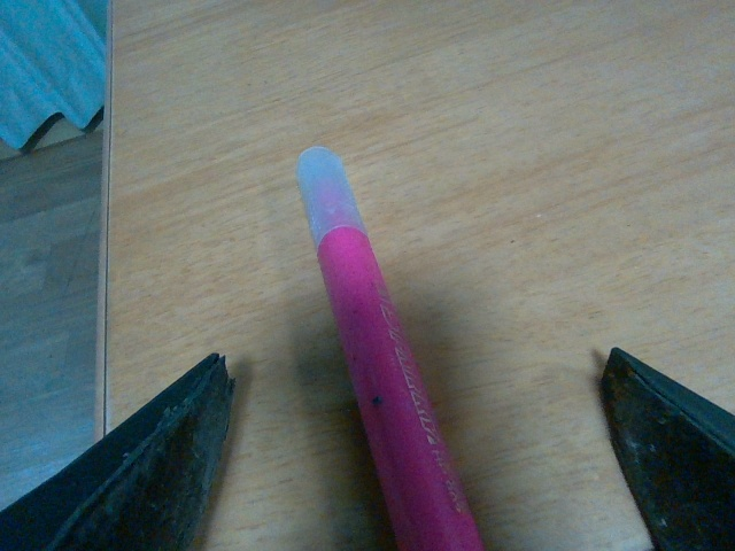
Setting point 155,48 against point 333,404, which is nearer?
point 333,404

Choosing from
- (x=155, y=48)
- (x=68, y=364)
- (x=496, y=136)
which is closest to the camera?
(x=496, y=136)

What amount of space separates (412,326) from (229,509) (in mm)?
59

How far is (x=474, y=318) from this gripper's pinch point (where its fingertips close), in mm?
23

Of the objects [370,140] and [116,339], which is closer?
[116,339]

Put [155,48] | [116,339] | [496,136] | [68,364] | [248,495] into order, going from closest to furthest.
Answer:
[248,495] → [116,339] → [496,136] → [155,48] → [68,364]

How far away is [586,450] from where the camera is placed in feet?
0.31

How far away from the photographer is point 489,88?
6.44 inches

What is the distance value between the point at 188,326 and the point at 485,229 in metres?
0.09

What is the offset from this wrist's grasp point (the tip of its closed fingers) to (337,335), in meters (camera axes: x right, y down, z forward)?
(-0.018, -0.005, 0.016)

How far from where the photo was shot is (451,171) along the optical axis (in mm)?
143

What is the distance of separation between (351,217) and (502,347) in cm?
4.8

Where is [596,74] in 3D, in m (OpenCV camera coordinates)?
(0.081, -0.073, 0.160)

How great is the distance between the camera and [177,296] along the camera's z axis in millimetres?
132

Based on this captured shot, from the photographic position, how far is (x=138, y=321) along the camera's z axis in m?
0.13

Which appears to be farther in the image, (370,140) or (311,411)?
(370,140)

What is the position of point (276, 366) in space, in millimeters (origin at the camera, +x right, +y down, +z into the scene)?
(-23, 21, 115)

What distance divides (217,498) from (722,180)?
0.15 meters

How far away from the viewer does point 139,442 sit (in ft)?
0.23

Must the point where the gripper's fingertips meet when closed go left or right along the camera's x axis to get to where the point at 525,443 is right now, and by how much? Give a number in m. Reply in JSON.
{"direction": "right", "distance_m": 0.024}

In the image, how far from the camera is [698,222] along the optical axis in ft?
0.40

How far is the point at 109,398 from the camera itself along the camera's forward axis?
117 millimetres

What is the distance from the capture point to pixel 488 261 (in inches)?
4.85

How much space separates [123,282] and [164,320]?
0.02m

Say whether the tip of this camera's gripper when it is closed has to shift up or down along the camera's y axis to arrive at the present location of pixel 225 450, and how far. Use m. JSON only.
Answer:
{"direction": "down", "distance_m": 0.020}

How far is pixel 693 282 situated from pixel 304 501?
106 millimetres

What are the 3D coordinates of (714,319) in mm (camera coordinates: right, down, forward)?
(81, 9, 106)
